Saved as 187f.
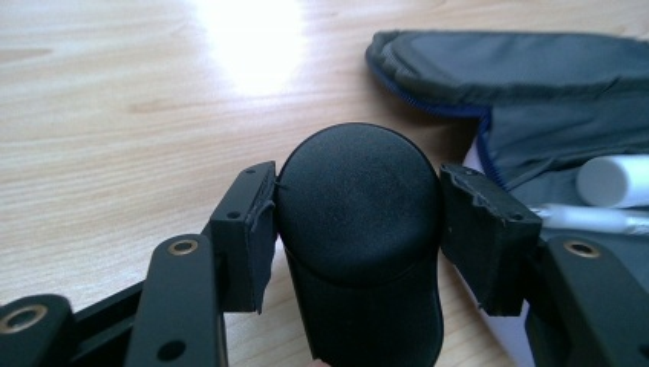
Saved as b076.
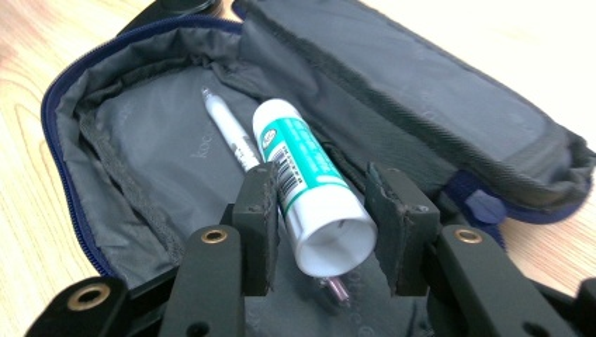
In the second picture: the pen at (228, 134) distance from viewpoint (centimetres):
16.9
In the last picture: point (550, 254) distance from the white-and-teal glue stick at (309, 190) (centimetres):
12.4
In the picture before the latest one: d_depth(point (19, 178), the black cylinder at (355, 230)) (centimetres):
5.8
